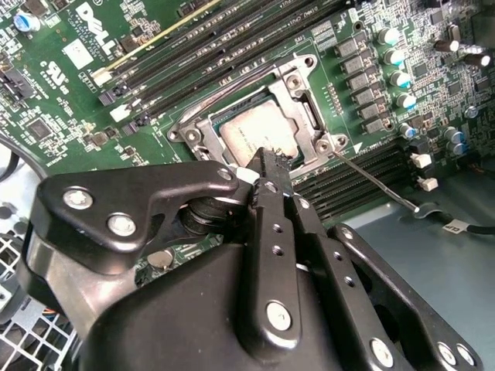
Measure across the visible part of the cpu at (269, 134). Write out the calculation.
True size ≈ 4.1 cm
Opposite edges: (232, 153), (290, 124)
Size in the image = √((290 - 232)² + (153 - 124)²) = 65 px
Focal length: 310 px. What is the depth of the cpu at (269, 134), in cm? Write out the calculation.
Depth = focal length × true size / size in the image = 310 × 4.1 / 65 = 19.6 cm
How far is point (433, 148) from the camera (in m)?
0.208
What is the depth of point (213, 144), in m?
0.195
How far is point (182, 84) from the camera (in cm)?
18.2
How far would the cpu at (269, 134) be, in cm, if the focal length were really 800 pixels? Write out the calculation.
Depth = focal length × true size / size in the image = 800 × 4.1 / 65 = 50.5 cm
